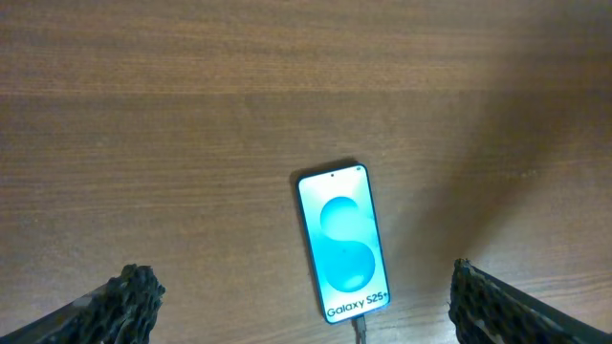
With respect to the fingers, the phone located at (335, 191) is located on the right.
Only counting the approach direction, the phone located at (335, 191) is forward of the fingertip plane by 20.0 cm.
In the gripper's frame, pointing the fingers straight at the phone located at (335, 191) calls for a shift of 2.9 cm to the right and 8.2 cm down.
